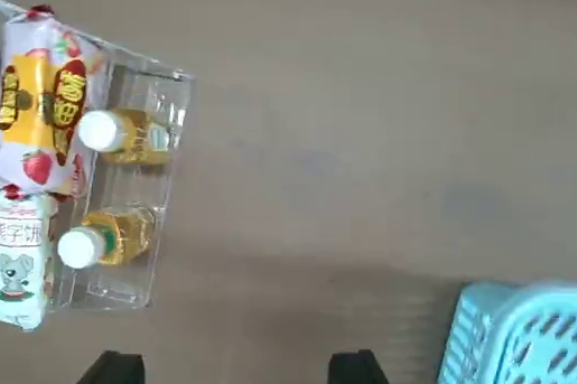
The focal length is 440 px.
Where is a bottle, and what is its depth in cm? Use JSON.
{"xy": [112, 236], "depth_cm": 47.2}
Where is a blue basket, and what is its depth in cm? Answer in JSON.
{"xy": [530, 371], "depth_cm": 58.0}
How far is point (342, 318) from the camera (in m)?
0.587
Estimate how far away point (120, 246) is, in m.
0.485
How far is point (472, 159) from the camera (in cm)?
55.8
